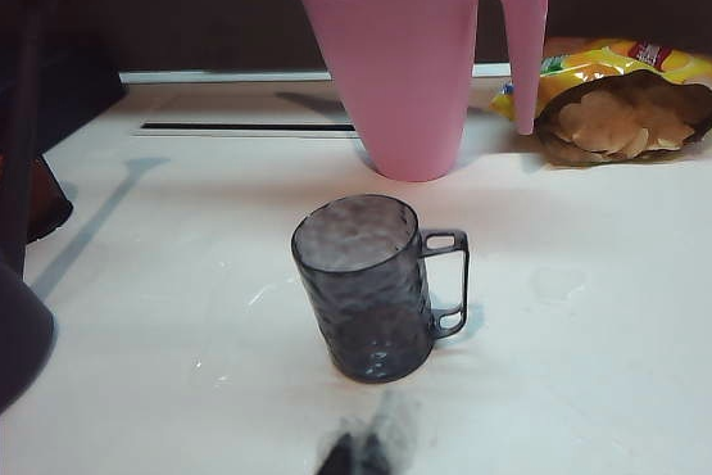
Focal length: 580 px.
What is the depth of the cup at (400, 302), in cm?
37.4
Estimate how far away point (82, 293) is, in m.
0.50
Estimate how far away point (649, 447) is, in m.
0.32
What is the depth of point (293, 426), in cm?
35.8
